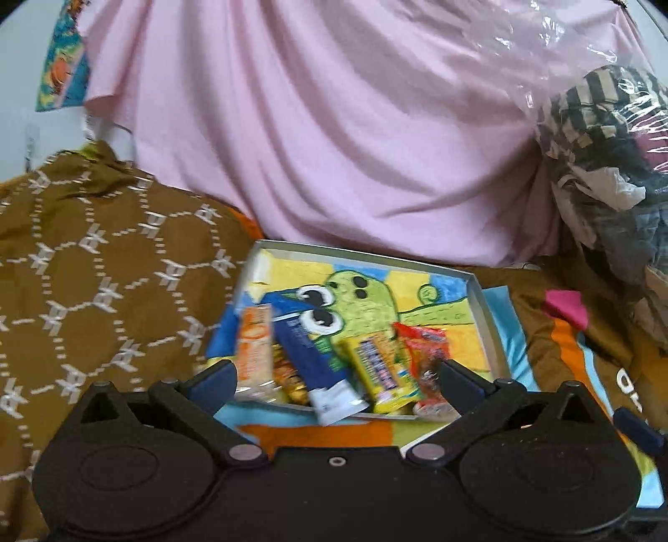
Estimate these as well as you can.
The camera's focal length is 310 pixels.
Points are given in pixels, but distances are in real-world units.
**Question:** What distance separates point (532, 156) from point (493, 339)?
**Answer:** 40.8 cm.

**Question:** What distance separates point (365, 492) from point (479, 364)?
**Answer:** 39.4 cm.

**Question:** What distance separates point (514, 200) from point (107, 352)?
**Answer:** 71.2 cm.

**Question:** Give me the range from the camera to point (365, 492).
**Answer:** 4.9 cm.

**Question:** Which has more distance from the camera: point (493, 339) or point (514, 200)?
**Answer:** Point (514, 200).

